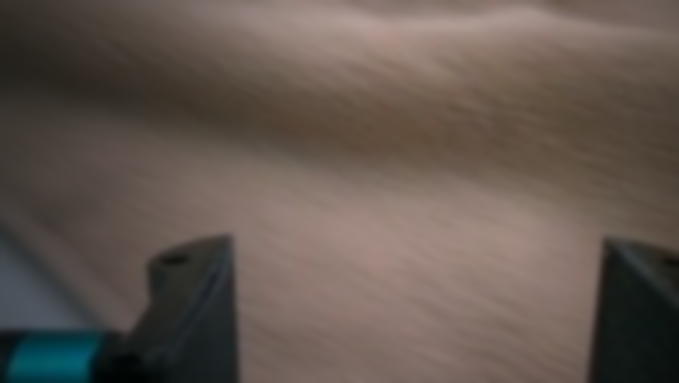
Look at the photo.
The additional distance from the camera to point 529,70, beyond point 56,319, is 4.2 cm.
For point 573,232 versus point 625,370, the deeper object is point 573,232.
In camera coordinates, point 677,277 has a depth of 9.0 cm.
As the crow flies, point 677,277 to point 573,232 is 10.2 cm.
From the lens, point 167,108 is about 20.0 cm away.
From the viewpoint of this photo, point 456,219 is 19.0 cm away.
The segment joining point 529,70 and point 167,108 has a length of 9.7 cm.
